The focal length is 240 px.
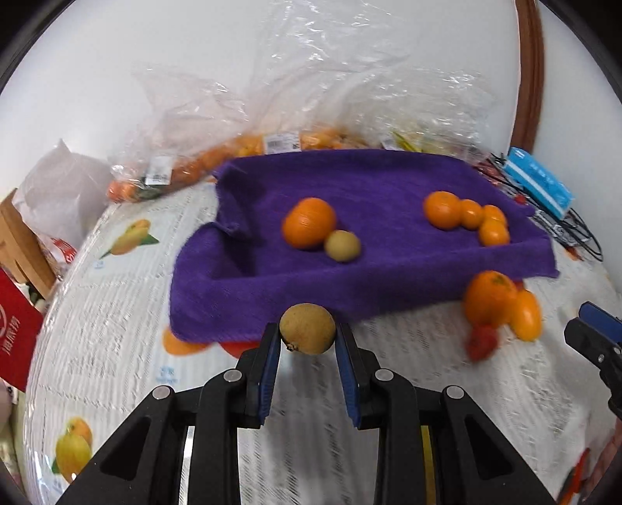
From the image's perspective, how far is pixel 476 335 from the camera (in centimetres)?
12.1

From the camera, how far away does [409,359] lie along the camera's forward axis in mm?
133

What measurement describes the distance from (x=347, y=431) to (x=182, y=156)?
0.334 metres

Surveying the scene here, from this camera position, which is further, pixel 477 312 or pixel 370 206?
pixel 370 206

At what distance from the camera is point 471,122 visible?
0.783ft

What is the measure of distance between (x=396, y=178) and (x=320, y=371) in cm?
26.7

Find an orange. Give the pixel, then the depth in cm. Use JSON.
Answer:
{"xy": [309, 222], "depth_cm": 17.1}

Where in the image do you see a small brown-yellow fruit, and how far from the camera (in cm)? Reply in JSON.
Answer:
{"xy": [307, 328], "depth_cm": 11.0}

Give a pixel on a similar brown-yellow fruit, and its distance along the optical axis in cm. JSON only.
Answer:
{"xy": [342, 246], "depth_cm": 17.3}

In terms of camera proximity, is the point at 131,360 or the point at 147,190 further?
the point at 147,190

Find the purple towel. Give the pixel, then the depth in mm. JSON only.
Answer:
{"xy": [373, 187], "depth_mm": 273}

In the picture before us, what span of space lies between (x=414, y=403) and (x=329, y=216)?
0.144 metres

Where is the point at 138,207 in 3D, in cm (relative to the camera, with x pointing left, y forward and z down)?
(24.5, 27.4, -9.1)

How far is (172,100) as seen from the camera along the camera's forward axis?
7.73 inches

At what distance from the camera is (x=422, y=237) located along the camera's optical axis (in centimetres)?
20.6

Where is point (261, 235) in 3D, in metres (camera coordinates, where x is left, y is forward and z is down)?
(0.041, 0.209, -0.030)

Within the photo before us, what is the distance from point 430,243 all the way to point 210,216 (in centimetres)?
22.6

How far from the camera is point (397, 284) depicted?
139mm

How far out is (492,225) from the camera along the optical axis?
0.180 metres

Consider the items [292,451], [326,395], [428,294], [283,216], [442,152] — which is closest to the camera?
[292,451]

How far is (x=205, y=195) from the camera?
27.4 centimetres

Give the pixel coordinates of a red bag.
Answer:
(16, 342)
